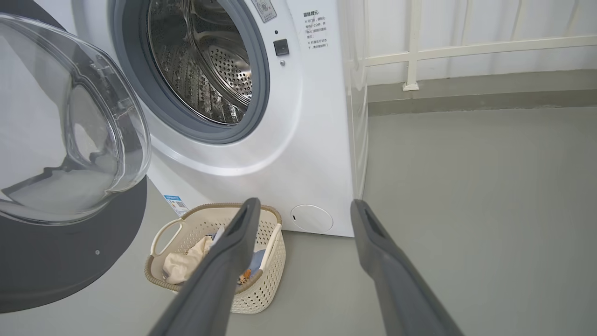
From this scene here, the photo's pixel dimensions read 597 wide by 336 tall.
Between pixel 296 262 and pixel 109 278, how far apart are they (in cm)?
52.9

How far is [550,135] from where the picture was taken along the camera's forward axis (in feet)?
2.33

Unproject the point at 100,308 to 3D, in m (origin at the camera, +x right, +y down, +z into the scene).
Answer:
(-0.485, 0.352, 0.557)

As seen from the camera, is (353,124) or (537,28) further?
(537,28)

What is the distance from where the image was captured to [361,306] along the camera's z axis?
438 mm

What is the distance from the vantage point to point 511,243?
1.535 ft

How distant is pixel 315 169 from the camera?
0.45 m

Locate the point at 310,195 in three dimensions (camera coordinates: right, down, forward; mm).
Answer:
(30, 63, 502)

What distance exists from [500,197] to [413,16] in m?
0.74

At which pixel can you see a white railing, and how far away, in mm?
[413,51], 962 mm

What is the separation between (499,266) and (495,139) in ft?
1.67

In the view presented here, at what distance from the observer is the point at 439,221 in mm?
554

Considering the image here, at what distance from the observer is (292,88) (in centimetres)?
38.0

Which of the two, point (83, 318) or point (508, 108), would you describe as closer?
point (83, 318)

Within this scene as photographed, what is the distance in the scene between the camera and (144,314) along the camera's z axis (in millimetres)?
522

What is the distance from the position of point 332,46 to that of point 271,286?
1.392 ft

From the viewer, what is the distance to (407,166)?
746 mm

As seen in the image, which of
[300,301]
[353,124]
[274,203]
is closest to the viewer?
[353,124]

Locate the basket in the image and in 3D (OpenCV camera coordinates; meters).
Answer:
(161, 273), at (-0.285, 0.227, 0.488)
